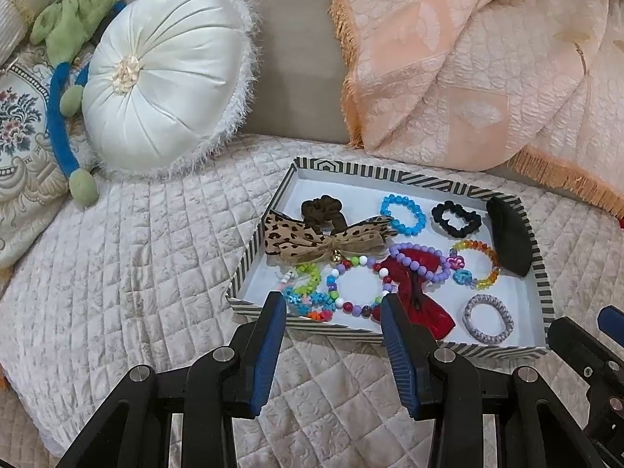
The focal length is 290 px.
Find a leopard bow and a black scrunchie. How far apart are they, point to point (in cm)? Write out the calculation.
Leopard bow: at (289, 238), depth: about 29.5 cm
Black scrunchie: at (471, 217), depth: about 35.2 cm
Difference in the image plane: about 23.1 cm
Depth difference = 35.2 - 29.5 = 5.7 cm
Distance = sqrt(difference in the image plane^2 + depth difference^2) = sqrt(23.1^2 + 5.7^2) = 23.8 cm
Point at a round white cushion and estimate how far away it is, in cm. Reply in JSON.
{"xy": [170, 69], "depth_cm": 33.6}
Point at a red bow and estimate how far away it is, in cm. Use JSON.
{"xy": [422, 310], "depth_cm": 25.9}
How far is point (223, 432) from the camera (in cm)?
5.1
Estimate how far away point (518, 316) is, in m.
0.267
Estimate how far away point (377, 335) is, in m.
0.229
